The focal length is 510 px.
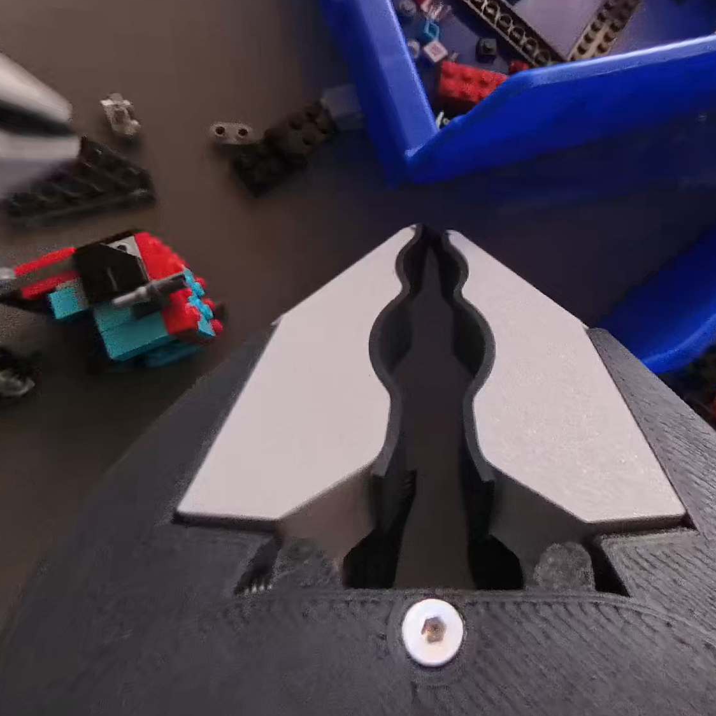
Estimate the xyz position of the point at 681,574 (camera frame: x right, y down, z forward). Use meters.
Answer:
(0.038, 0.025, 0.059)

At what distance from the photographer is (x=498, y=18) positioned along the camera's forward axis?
0.21 meters

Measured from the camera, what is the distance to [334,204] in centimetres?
20.3

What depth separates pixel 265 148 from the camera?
0.19m

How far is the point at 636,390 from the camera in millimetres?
80

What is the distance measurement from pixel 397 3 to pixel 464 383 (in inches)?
6.64

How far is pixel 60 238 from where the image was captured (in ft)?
0.63

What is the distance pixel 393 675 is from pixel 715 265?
0.538 feet

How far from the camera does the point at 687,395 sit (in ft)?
0.70

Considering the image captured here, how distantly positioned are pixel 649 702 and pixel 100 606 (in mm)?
56

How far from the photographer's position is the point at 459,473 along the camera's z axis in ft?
0.66

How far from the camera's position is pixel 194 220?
19.7 cm

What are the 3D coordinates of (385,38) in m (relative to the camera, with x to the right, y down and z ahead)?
(0.009, -0.105, 0.154)

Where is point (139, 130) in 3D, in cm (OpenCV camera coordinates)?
(-8.0, -8.6, 19.3)

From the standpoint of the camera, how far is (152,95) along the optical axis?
196 millimetres
